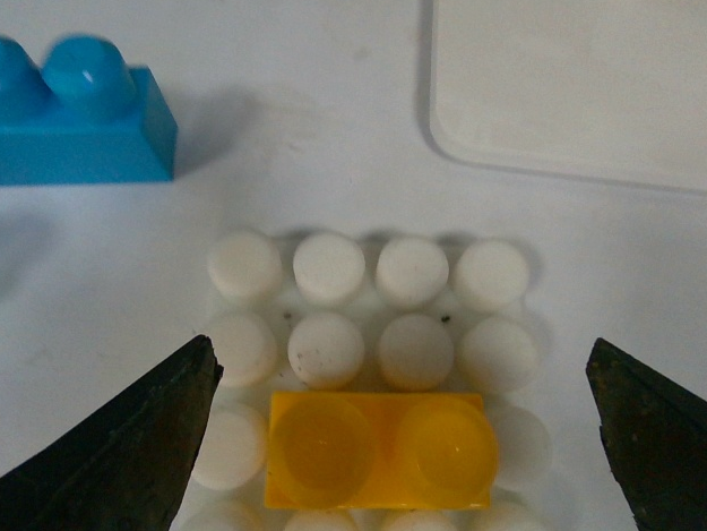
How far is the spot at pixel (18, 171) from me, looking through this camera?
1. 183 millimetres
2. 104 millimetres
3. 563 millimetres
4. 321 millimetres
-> 1
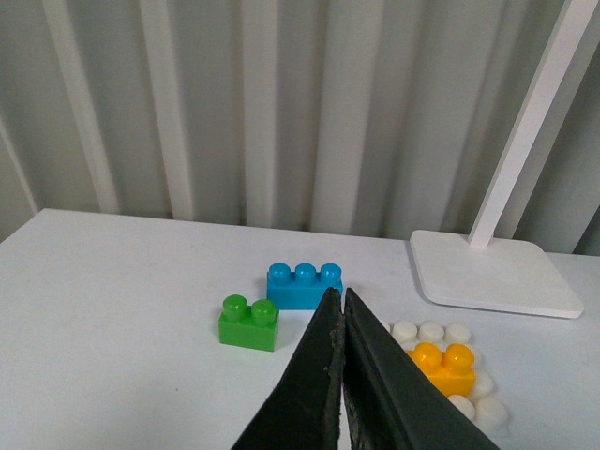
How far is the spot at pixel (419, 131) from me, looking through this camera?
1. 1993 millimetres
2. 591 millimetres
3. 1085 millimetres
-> 2
